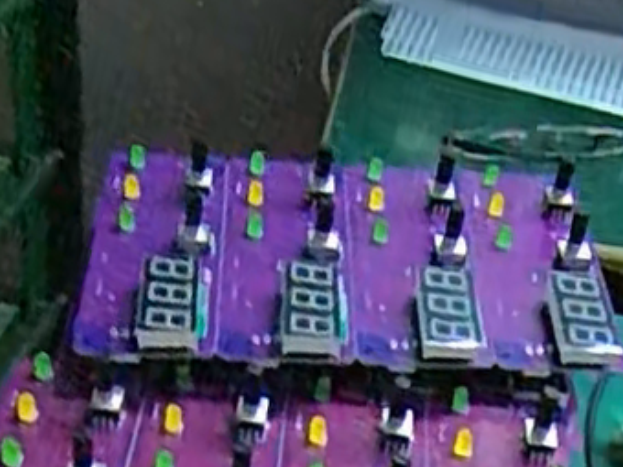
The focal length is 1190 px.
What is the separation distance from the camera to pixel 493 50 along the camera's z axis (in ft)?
3.220

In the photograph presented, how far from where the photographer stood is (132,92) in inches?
50.76

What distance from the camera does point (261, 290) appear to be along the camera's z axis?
16.74 inches

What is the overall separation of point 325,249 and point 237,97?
775 millimetres

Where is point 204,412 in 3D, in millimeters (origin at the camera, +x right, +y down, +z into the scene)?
(-36, 60, 397)

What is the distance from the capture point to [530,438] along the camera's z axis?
0.390m

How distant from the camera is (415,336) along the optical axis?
16.10 inches

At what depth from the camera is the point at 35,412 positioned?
394mm

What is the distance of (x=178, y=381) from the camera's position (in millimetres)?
405

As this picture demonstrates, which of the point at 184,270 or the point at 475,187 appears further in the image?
the point at 475,187

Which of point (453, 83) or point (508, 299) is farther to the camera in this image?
point (453, 83)

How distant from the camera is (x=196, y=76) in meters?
1.236

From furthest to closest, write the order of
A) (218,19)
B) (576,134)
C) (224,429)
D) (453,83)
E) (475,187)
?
(218,19) → (453,83) → (576,134) → (475,187) → (224,429)

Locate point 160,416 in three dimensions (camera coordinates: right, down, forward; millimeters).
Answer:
(-50, 61, 395)

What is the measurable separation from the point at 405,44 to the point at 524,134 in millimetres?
162

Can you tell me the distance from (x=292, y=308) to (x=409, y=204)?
0.098m

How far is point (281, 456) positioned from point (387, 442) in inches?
1.38

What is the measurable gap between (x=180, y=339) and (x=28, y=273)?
0.634 meters

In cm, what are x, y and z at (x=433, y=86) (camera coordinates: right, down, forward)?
(9.5, -11.4, 93.2)

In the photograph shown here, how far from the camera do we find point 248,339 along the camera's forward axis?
1.326 feet

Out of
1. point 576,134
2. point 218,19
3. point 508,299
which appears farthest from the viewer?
point 218,19

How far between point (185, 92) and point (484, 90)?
438 millimetres

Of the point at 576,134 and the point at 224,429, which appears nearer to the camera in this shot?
the point at 224,429
